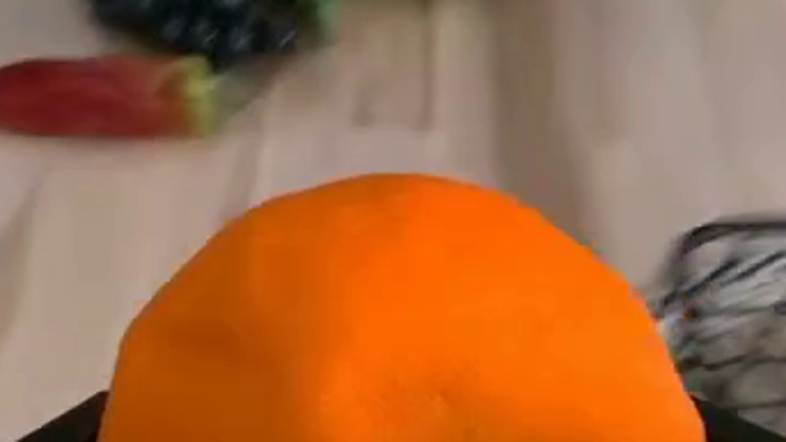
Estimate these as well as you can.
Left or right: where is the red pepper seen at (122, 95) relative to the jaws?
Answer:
left
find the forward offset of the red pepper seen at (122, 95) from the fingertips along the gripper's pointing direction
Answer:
27.4cm
